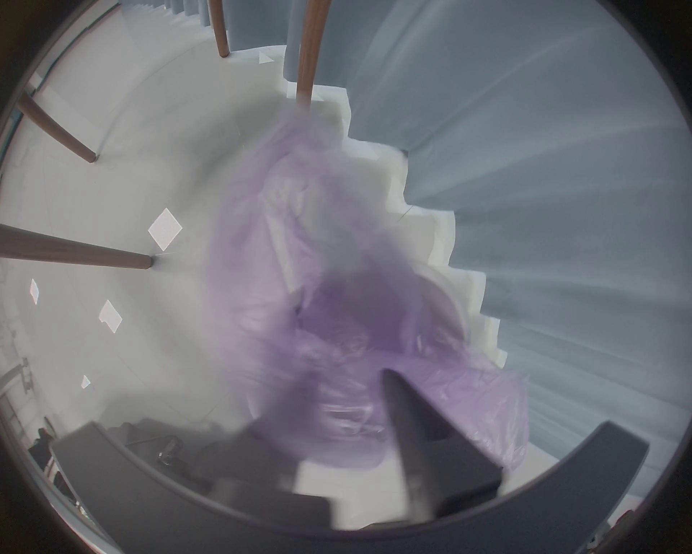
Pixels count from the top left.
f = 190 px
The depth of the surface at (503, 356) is fifty-four centimetres.
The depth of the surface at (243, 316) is thirty-two centimetres.
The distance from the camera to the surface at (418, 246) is forty-two centimetres.
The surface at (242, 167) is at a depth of thirty centimetres.
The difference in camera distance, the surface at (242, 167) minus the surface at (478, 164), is eleven centimetres.
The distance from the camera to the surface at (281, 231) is thirty-three centimetres.
